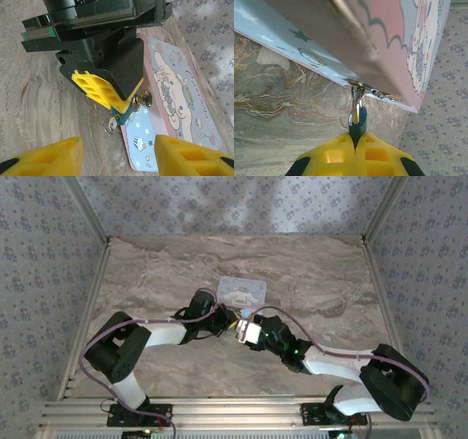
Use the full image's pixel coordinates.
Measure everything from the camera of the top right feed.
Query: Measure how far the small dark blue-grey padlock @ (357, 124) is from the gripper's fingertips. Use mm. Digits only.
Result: 16
